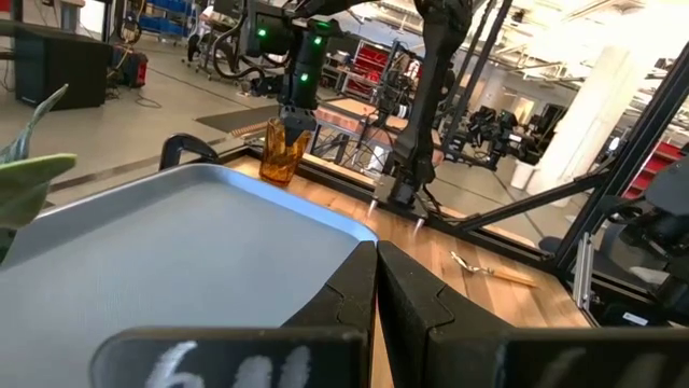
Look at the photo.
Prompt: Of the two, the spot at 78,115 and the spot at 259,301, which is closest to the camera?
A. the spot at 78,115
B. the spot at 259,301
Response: B.

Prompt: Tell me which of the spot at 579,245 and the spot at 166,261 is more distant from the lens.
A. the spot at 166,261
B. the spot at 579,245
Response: B.

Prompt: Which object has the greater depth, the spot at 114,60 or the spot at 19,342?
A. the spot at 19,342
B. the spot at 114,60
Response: B.

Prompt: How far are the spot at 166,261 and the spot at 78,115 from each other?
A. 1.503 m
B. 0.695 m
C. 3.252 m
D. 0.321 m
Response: C.

